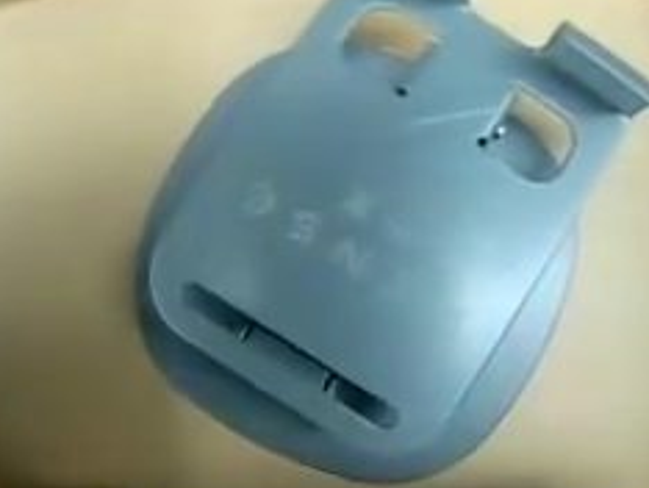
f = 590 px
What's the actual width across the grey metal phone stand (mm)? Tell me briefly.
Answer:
Around 86mm across.
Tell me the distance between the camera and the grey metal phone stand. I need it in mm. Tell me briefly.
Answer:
Roughly 107mm from the viewpoint.
